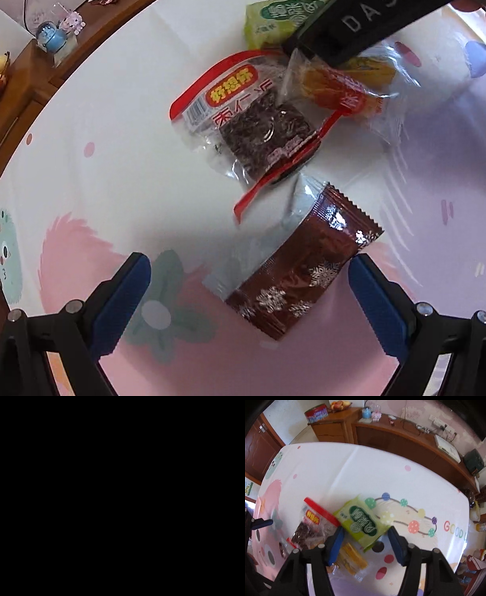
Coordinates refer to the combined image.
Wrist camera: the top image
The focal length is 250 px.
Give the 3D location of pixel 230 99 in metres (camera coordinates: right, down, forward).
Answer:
(-0.007, -0.054, 0.127)

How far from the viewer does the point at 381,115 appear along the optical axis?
0.123m

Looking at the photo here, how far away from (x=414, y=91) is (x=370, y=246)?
105mm

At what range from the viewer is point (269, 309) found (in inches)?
4.70

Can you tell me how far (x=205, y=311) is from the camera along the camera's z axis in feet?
0.428

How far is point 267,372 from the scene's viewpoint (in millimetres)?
119

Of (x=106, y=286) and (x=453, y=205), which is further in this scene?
(x=453, y=205)

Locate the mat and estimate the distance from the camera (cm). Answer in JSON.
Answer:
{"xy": [120, 164], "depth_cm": 15.2}

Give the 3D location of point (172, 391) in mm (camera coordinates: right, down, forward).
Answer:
(-49, 136, 127)

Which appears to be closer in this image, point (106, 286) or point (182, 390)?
point (106, 286)

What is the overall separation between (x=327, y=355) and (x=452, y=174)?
5.22 inches

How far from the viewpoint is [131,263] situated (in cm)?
9.9

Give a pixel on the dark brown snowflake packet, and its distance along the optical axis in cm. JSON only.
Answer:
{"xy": [300, 272], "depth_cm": 11.8}

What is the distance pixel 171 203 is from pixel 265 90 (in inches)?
3.28

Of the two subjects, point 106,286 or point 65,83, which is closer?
point 106,286

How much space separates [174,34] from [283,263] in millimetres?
185

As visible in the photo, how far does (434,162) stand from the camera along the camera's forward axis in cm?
11.5

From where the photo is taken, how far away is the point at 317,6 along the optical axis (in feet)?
0.401

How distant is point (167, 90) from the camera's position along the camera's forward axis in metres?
0.153
